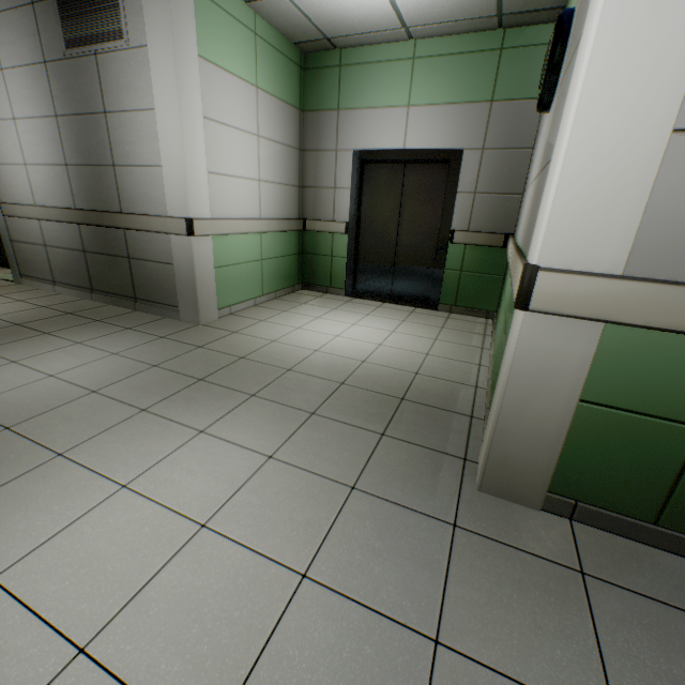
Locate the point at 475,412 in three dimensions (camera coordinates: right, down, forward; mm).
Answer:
(965, 508, 2480)

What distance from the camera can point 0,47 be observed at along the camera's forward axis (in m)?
3.83

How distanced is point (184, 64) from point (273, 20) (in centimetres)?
157

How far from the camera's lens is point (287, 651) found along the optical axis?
1.09 m

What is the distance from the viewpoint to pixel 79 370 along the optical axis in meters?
2.73

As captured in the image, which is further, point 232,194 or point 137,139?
point 232,194

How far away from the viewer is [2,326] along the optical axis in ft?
11.5

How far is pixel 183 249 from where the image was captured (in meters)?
3.64

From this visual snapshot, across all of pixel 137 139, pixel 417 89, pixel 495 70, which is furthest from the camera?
pixel 417 89

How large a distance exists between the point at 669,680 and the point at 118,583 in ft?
6.09

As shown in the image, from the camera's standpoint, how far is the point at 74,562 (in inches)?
51.6

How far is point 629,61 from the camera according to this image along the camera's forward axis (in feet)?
3.55

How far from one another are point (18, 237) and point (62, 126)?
77.6 inches

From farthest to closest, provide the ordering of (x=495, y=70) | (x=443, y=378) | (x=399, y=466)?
(x=495, y=70) > (x=443, y=378) > (x=399, y=466)

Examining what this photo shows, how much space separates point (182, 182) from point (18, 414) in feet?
7.93

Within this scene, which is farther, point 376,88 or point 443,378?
point 376,88

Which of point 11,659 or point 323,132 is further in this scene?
point 323,132

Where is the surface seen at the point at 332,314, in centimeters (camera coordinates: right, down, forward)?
(-14, -38, 461)

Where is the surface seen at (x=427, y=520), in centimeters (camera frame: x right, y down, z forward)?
(39, 82, 158)

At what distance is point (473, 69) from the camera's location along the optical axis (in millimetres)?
4039

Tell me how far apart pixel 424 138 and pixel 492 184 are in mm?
1074

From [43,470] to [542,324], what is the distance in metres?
2.47

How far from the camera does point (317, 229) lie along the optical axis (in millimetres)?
5398
